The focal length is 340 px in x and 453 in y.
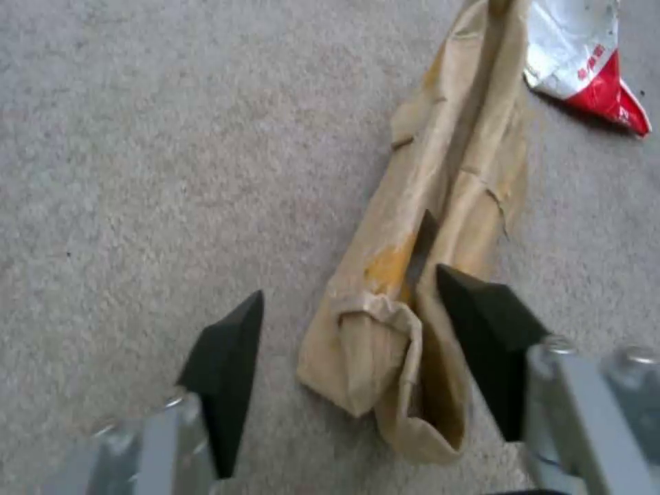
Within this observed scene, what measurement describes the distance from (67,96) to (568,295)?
0.28 meters

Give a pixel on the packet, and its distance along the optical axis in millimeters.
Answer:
(584, 62), 277 millimeters

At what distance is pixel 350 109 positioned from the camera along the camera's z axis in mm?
219

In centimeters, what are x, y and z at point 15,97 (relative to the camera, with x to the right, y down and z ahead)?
(-15.1, -5.3, 16.1)

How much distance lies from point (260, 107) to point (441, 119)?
11.0 cm

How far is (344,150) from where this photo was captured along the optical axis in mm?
202

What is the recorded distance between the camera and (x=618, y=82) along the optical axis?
0.27 m

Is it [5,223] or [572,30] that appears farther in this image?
[572,30]

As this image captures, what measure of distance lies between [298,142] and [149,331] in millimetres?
108

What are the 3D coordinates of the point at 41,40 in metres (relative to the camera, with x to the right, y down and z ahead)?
(-0.154, -0.082, 0.179)

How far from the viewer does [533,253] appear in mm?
204

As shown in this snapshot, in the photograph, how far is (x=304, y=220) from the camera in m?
0.17

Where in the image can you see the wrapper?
[441, 186]

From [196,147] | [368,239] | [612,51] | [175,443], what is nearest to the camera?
[175,443]

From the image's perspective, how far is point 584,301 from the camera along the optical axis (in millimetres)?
197

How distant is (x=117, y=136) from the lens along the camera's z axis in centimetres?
16.5

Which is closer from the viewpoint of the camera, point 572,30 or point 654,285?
point 654,285

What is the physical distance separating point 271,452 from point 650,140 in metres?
0.39

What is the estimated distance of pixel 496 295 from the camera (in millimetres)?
92
